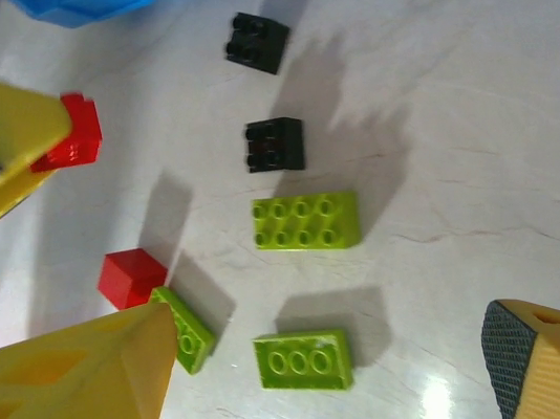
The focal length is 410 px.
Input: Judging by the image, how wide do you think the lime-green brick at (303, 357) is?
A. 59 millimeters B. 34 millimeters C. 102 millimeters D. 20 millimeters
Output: B. 34 millimeters
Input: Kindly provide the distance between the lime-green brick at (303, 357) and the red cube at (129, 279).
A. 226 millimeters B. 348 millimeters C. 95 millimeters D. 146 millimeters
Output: D. 146 millimeters
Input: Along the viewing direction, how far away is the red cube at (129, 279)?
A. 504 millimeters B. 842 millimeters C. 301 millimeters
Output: C. 301 millimeters
